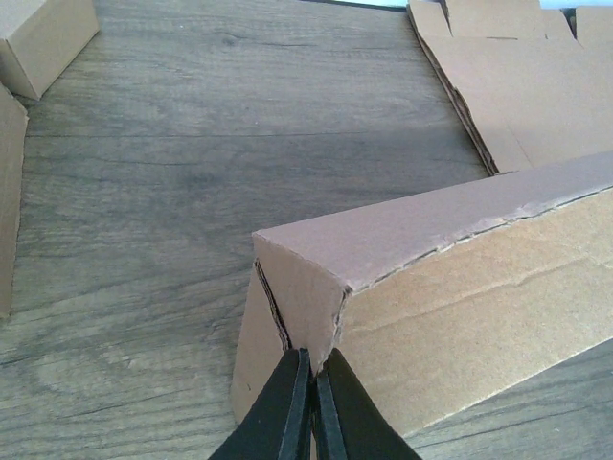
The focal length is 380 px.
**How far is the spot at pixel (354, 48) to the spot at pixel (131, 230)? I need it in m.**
Best guess: 0.35 m.

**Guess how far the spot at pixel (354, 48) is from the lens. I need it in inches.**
The depth is 19 in.

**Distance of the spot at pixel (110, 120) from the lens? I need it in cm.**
It's roughly 34 cm from the lens.

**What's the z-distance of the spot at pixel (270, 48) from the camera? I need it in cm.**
That's 44 cm.

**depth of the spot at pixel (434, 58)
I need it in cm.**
That's 48 cm.

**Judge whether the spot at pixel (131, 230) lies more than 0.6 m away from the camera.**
no

